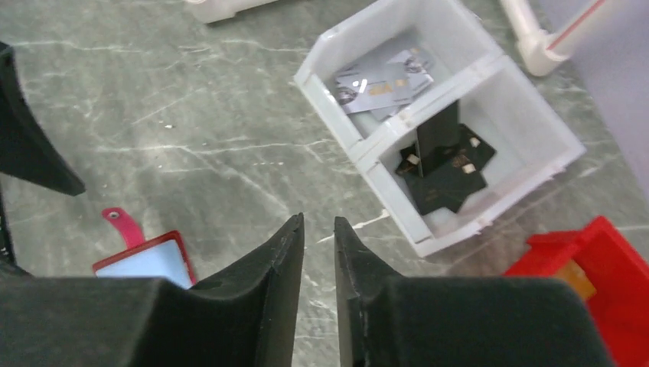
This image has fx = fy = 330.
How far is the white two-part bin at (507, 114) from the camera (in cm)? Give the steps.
Physical size ≈ 18.4 cm
Edge pixels: (356, 164), (508, 57)
Apparent size = √((508 - 356)² + (164 - 57)²) = 186 px
Distance from the camera = focal length · physical size / apparent size = 330 · 18.4 / 186 = 32.6 cm
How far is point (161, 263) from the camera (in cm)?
36.3
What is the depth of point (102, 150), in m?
0.40
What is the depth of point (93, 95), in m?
0.41
